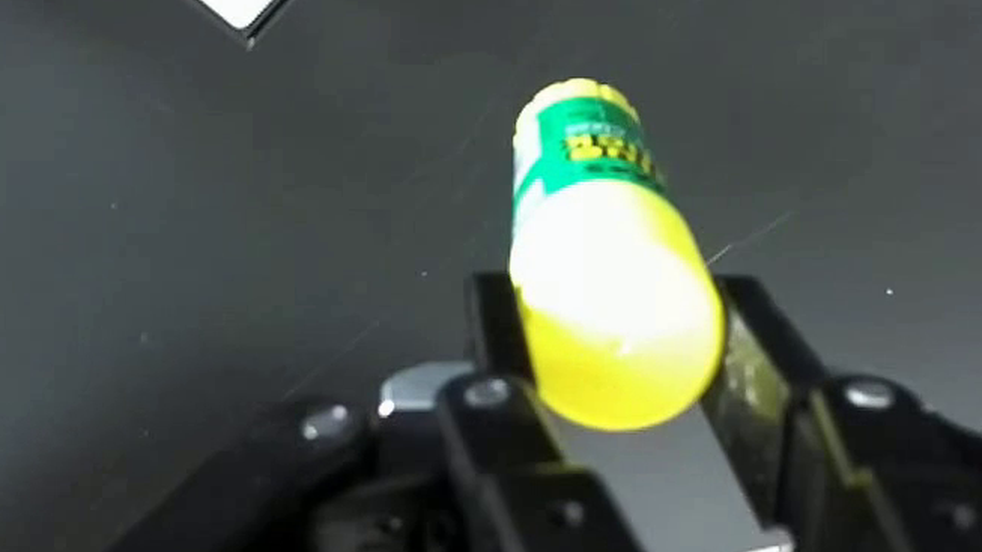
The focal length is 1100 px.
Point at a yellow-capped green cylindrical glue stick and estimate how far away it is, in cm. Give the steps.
Pixel: (618, 298)
Edges: (512, 276), (690, 233)
Apparent size = sqrt((690 - 512)^2 + (276 - 233)^2) = 183 px
Actual size: about 2.7 cm
Depth = focal length * actual size / apparent size = 1100 * 2.7 / 183 = 16.2 cm
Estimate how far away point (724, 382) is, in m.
0.161
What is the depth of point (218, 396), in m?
0.440
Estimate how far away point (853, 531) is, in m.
0.109
